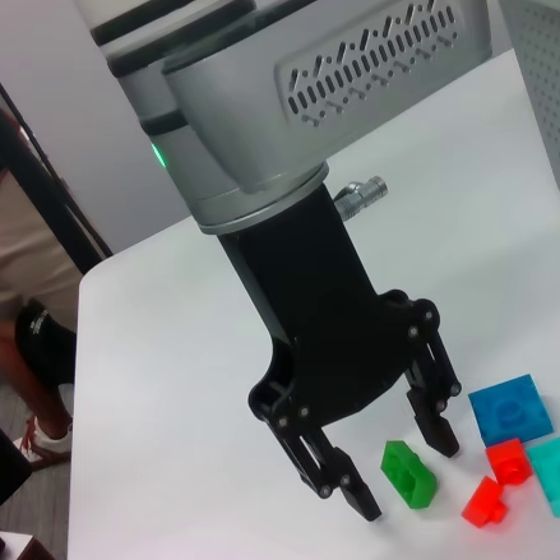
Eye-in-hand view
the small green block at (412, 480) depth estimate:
36 cm
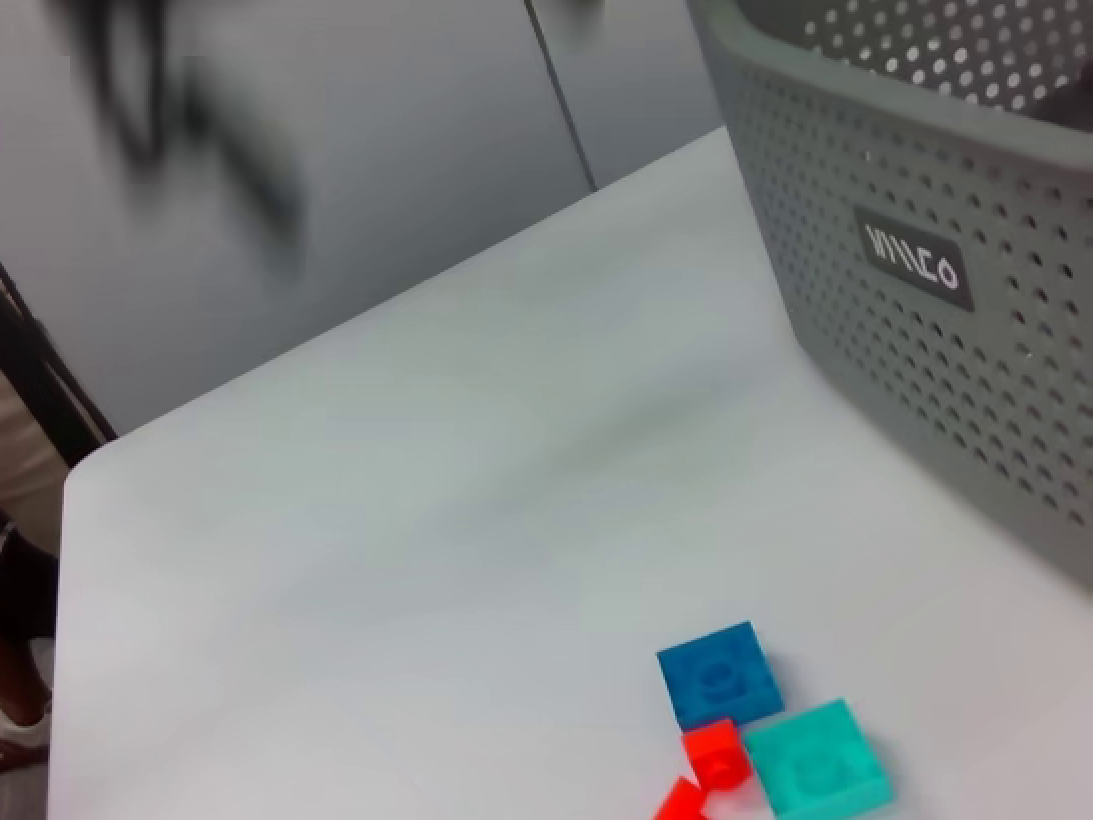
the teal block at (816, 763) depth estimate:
34 cm
